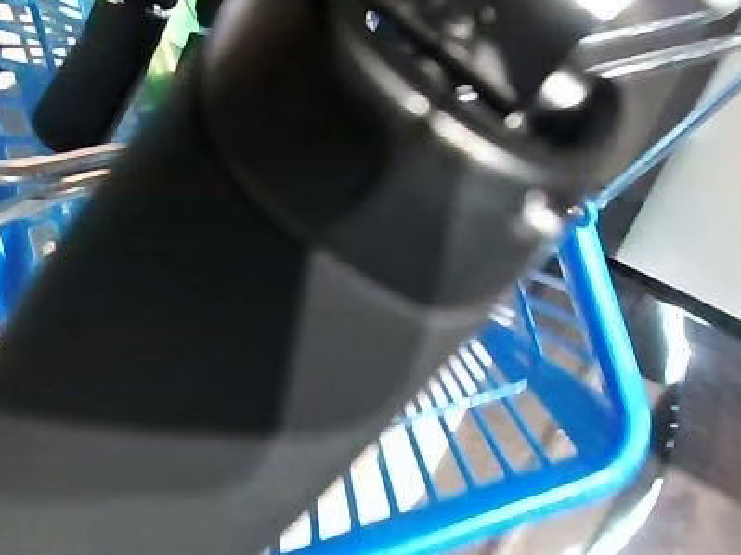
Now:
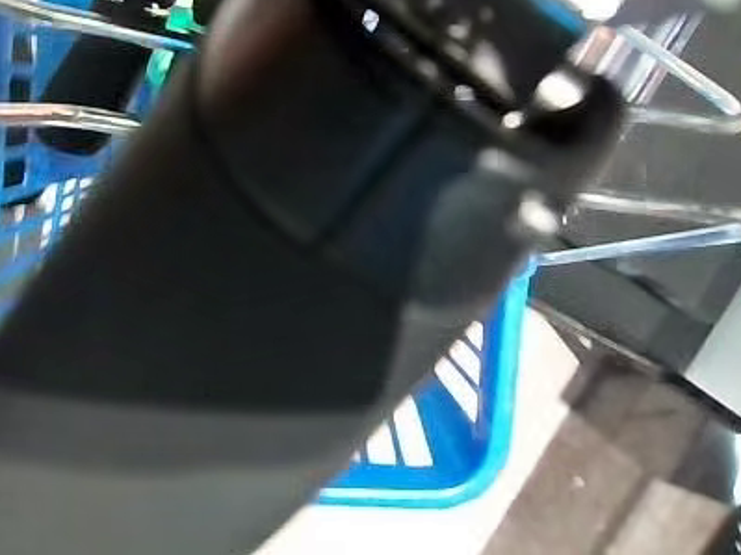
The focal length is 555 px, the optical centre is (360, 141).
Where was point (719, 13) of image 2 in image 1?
out of view
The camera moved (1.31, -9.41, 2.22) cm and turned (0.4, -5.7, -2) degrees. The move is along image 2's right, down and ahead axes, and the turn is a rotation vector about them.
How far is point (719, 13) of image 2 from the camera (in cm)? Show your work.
In image 1: out of view, so can't triangulate
Depth by eye ≈ 44.3 cm
